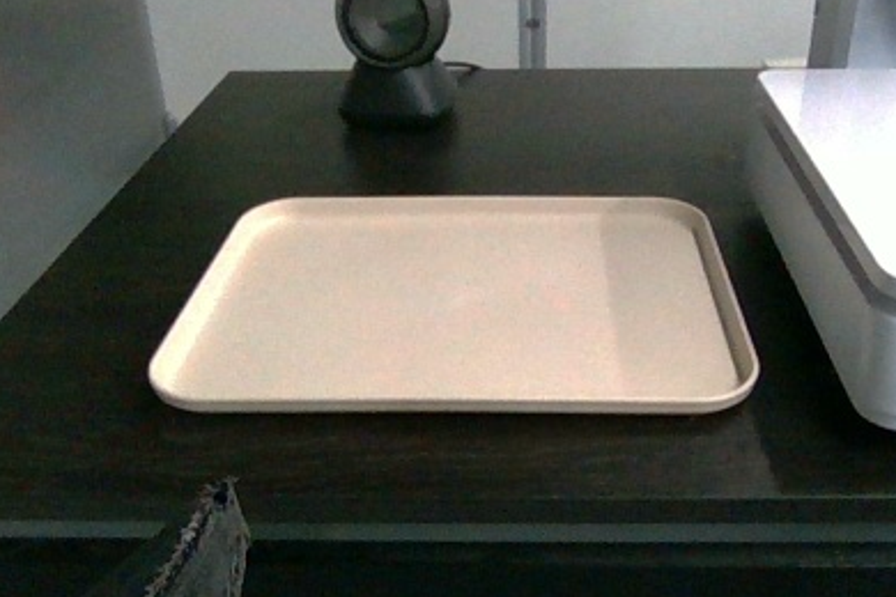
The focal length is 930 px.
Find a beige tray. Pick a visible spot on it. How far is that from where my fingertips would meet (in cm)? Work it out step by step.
Where the fingertips would meet: pixel (612, 502), depth ≈ 10.0 cm
Beige tray: pixel (331, 304), depth ≈ 52.7 cm
Ahead = object depth − fingertip depth = 52.7 − 10.0 = 42.7 cm
Right of the fingertips ≈ -12.3 cm
Down from the fingertips ≈ -1.6 cm
Total distance = √(ahead² + right² + down²) = √(42.7² + (-12.3)² + (-1.6)²) = 44.5 cm
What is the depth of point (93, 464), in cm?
41.5
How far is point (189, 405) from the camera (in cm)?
44.0
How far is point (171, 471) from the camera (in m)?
0.41
